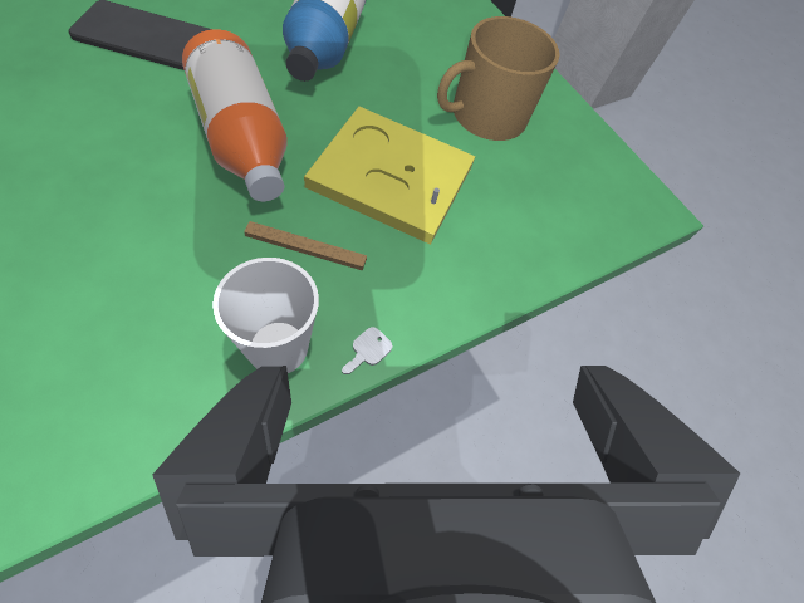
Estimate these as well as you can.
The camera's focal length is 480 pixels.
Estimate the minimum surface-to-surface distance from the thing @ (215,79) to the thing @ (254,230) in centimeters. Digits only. 1.9
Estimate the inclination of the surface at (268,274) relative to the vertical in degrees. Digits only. 7
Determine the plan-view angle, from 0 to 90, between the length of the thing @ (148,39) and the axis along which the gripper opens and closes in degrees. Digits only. 13
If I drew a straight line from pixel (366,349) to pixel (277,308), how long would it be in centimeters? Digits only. 7.6
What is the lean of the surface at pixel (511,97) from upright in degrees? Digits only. 1
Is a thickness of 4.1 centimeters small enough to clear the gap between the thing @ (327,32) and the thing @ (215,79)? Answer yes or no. No
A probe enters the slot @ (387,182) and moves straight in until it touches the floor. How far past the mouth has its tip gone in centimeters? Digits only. 0.4
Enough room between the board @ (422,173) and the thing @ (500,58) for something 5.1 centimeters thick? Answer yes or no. No
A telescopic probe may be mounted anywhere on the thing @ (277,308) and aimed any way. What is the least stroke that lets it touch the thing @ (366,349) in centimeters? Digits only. 3.0
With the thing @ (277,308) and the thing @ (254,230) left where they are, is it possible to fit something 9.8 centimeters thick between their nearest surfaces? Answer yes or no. No
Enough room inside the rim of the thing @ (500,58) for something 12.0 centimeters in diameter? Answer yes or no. No
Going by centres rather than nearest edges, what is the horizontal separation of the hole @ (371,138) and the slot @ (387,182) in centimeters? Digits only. 5.7
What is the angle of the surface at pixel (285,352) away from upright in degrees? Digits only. 7
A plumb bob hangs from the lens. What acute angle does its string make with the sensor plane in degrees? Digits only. 61
